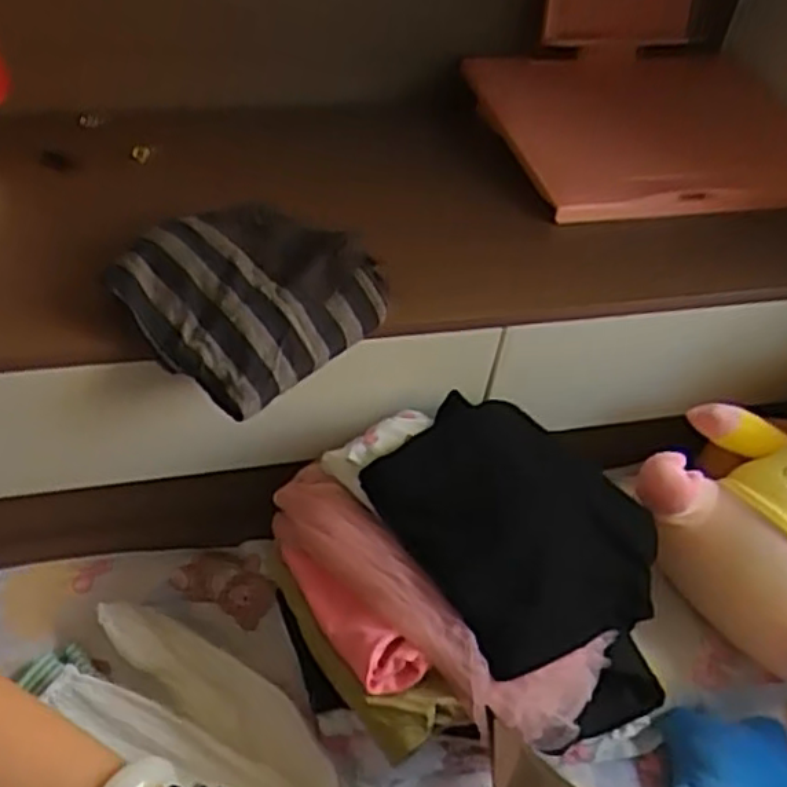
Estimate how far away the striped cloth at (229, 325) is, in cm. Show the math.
Edges: (159, 360), (345, 232)
Physical size ≈ 23.3 cm
Apparent size = √((345 - 159)² + (360 - 232)²) = 226 px
Focal length ≈ 850 px
Depth = focal length × physical size / apparent size = 850 × 23.3 / 226 = 87.6 cm
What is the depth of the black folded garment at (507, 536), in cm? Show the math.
Edges: (453, 390), (626, 631)
Physical size ≈ 29.9 cm
Apparent size = √((626 - 453)² + (631 - 390)²) = 297 px
Depth = focal length × physical size / apparent size = 850 × 29.9 / 297 = 85.6 cm
